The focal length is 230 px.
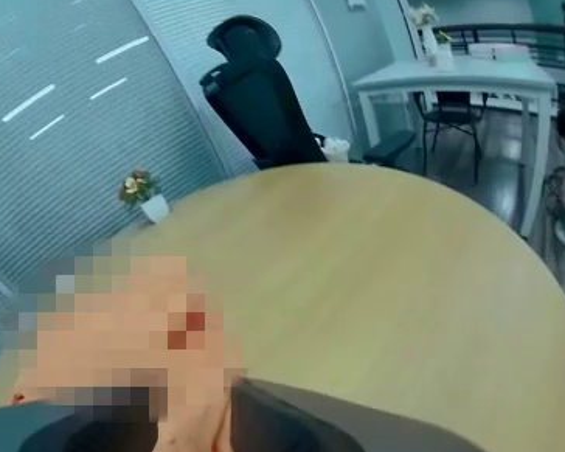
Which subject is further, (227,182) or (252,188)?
(227,182)

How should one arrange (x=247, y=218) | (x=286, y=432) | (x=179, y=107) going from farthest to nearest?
(x=179, y=107)
(x=247, y=218)
(x=286, y=432)

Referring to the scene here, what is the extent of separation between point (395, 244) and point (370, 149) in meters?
0.642

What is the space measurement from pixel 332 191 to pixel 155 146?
0.759 metres

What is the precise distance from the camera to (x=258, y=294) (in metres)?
0.271

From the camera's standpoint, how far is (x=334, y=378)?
0.571ft

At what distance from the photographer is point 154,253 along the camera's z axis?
0.431m

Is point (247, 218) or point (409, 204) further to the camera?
point (247, 218)

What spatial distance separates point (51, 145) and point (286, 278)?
91.1cm

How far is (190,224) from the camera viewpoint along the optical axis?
49.8 centimetres

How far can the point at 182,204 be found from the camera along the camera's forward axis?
24.94 inches

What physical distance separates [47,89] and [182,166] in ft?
2.025

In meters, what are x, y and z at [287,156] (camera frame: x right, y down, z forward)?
(0.025, -0.246, 0.855)

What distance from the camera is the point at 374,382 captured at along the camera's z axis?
0.540 ft

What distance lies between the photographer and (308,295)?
0.254 metres

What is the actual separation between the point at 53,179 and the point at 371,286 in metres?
0.978

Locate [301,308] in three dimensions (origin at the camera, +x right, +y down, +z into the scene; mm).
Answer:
(23, 84, 241)

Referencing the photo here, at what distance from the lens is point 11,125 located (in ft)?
1.412

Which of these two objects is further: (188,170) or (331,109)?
(331,109)

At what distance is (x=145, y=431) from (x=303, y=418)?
6.7 cm

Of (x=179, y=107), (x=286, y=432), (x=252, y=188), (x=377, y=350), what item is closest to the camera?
(x=286, y=432)

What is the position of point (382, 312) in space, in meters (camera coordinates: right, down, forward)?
(0.096, 0.076, 0.216)

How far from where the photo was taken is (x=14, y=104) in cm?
42.5
